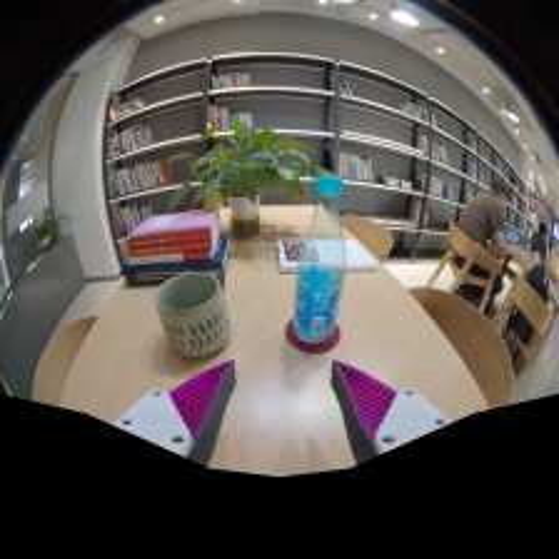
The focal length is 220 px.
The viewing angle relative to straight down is 58°.
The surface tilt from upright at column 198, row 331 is 1°.
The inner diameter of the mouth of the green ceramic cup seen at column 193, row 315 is 0.089m.
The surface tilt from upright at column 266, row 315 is 90°.
